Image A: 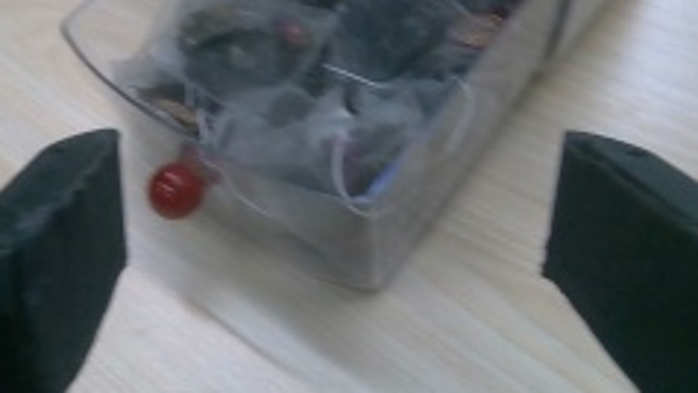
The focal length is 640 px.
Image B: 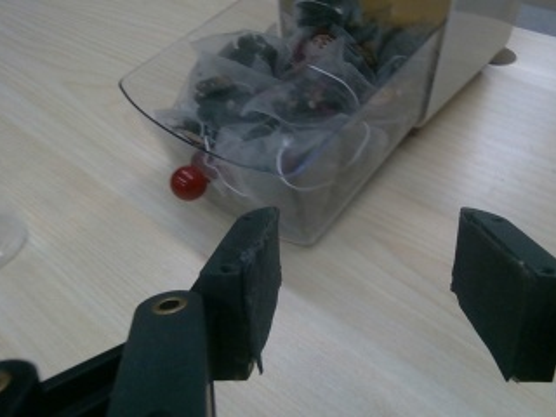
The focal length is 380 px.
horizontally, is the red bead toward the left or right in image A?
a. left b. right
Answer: a
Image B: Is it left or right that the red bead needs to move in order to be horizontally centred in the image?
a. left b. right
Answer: b
